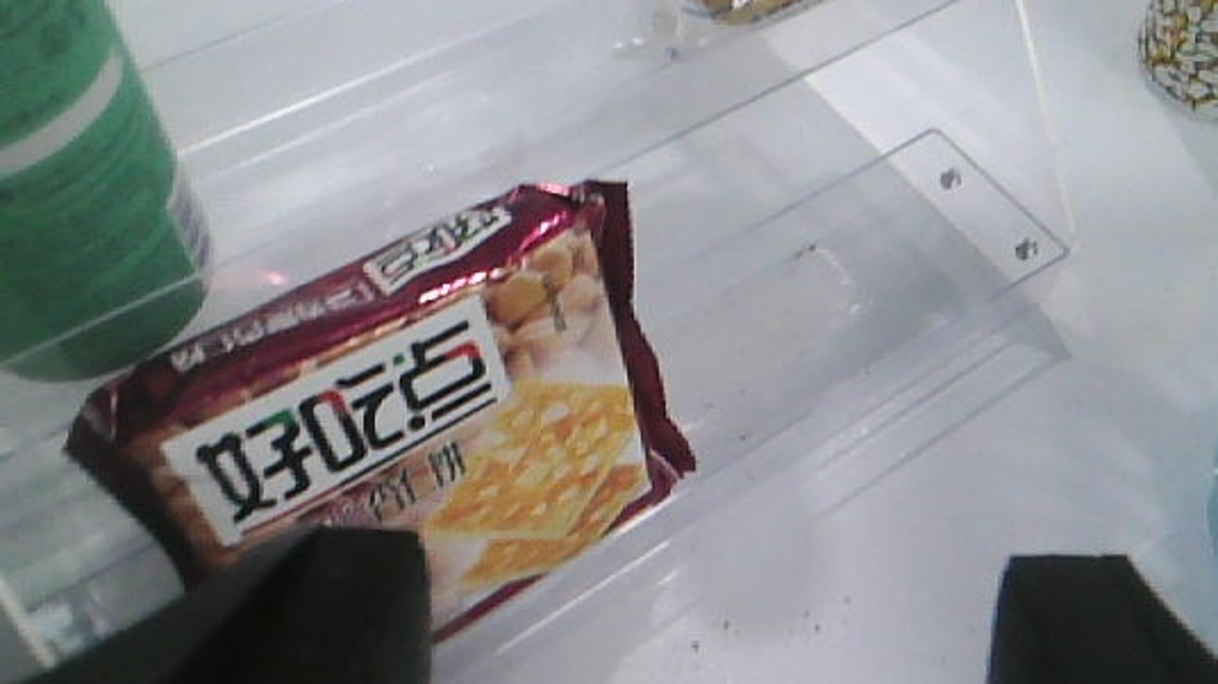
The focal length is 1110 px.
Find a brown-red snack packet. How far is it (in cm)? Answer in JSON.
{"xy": [457, 389], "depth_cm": 29.3}
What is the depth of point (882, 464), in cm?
40.6
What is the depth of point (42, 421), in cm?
28.3
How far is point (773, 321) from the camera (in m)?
0.439
